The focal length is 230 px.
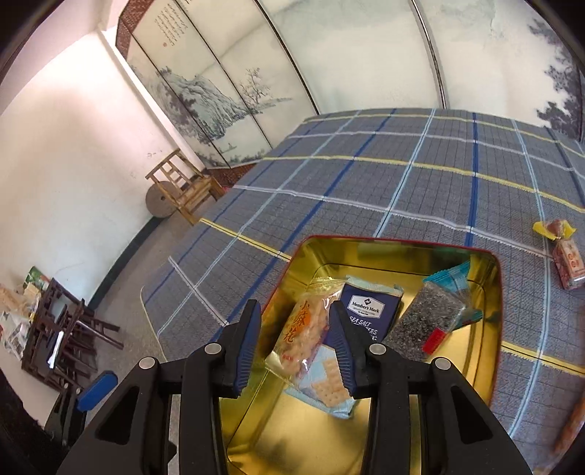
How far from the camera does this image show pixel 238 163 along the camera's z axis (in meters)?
1.54

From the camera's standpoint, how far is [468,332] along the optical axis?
0.13 m

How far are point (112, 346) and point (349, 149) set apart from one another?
2305 mm

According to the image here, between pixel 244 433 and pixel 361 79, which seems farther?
pixel 361 79

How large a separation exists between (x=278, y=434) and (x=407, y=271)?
187 millimetres

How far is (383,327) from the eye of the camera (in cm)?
15.6

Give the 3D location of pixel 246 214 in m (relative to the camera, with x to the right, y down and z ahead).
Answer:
(-0.081, -0.059, 0.385)

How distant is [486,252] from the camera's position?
12.0 centimetres

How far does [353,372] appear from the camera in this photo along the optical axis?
0.07 metres

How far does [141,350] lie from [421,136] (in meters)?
1.88

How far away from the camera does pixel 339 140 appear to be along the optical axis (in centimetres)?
43.1

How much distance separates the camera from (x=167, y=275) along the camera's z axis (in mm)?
379

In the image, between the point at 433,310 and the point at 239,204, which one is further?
the point at 239,204

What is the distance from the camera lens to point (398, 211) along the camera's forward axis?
0.25 meters

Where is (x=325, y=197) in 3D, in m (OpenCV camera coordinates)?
(0.046, -0.073, 0.321)

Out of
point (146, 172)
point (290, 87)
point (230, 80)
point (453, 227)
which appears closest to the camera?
point (453, 227)

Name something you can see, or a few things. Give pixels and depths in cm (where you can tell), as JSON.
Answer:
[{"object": "twist pack", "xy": [304, 336], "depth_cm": 16.5}, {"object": "gold tin", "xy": [490, 292]}]

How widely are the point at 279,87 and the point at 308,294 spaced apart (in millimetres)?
938
